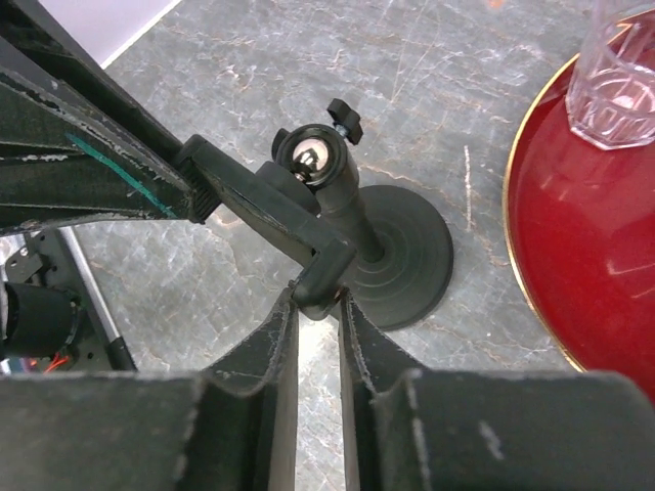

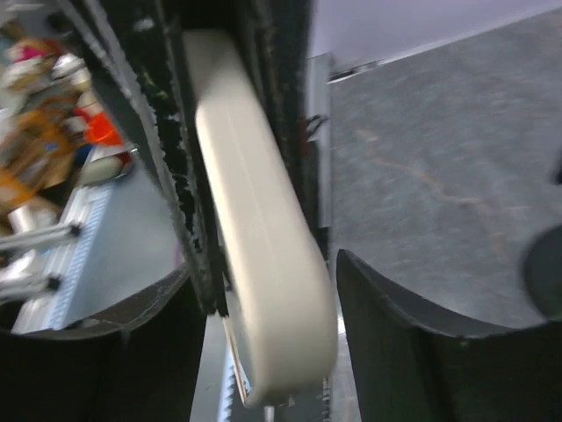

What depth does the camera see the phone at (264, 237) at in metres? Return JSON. {"answer_m": 0.046}
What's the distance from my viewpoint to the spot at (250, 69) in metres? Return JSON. {"answer_m": 0.062}
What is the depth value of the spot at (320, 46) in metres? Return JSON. {"answer_m": 0.620}
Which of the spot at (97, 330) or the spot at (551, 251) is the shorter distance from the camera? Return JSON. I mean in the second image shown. {"answer": "spot at (97, 330)"}
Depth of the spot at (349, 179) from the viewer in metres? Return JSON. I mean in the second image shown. {"answer_m": 0.472}
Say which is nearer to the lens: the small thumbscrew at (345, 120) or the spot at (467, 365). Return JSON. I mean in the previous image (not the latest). {"answer": "small thumbscrew at (345, 120)"}
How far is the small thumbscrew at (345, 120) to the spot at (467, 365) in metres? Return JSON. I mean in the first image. {"answer_m": 0.200}
